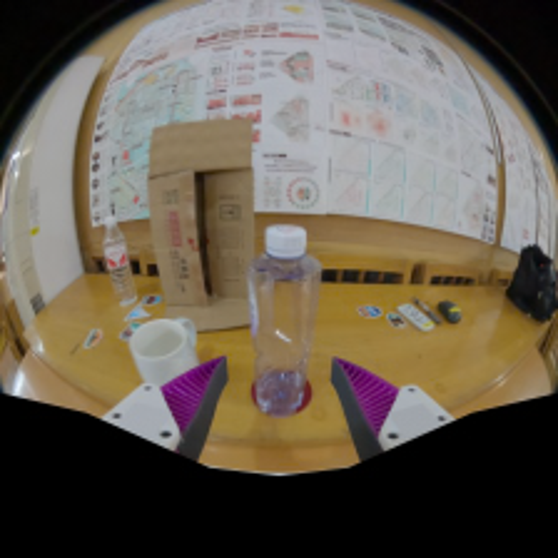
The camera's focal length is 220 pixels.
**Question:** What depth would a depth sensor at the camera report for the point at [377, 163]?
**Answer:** 50.9 centimetres

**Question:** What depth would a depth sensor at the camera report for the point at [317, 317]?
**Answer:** 46.5 centimetres

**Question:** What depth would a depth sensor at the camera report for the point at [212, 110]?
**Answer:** 45.3 centimetres

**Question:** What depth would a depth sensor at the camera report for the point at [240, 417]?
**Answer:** 24.5 centimetres

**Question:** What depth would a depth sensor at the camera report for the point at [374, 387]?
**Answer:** 10.5 centimetres

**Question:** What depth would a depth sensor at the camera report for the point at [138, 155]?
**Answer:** 49.5 centimetres

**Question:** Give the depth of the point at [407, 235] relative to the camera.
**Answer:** 61.1 centimetres

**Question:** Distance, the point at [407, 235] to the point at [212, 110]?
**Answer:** 70.5 centimetres

